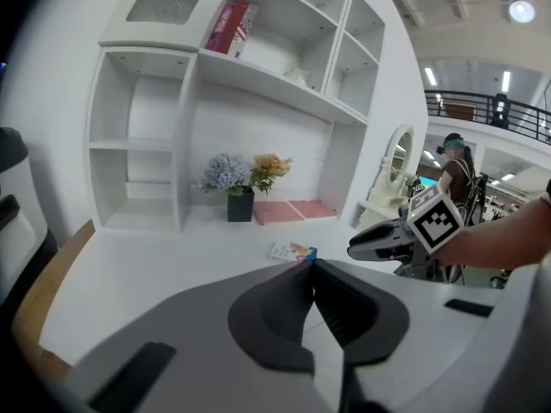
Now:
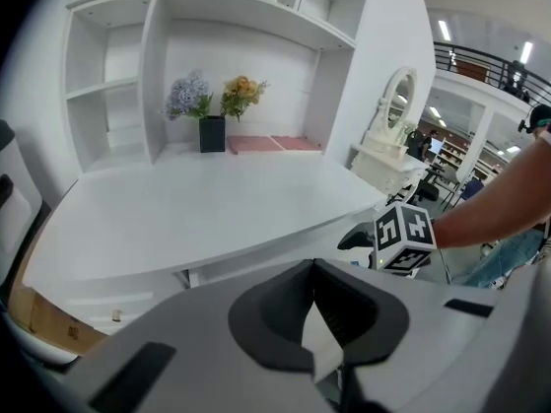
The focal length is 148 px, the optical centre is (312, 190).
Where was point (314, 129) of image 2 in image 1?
[329, 195]
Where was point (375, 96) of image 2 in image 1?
[378, 155]
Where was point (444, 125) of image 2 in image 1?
[438, 165]
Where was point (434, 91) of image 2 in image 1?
[427, 137]
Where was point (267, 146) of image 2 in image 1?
[289, 215]
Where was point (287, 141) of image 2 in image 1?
[304, 206]
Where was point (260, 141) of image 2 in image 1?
[281, 208]
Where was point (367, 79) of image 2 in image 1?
[371, 142]
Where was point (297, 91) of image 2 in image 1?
[313, 159]
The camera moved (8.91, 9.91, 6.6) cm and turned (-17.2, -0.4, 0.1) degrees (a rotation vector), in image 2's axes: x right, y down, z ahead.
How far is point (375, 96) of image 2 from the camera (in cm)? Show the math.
Match in image 1: (378, 155)
Lens distortion: too large to triangulate
Depth ≈ 102.5 cm
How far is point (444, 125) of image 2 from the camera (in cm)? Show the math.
Match in image 1: (438, 165)
Lens distortion: too large to triangulate
Depth ≈ 376.5 cm
